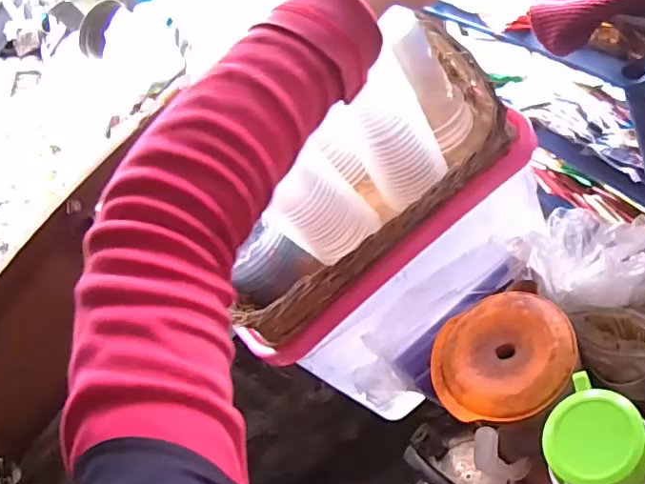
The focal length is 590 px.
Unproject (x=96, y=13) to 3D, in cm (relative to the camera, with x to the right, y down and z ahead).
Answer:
(-78.4, -73.7, 172.8)

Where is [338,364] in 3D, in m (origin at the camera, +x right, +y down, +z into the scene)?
(0.016, 0.130, 0.626)

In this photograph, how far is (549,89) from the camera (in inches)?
26.60

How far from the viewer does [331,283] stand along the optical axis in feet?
1.785

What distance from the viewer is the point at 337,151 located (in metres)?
0.570

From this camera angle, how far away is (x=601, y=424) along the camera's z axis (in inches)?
15.66

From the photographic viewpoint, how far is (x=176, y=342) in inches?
9.45

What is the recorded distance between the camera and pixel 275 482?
42.32 inches

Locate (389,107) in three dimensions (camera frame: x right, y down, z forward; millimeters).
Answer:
(58, -126, 542)

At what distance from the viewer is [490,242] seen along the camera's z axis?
61.3cm

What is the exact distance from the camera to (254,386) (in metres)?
0.993

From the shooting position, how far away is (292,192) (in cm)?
50.2
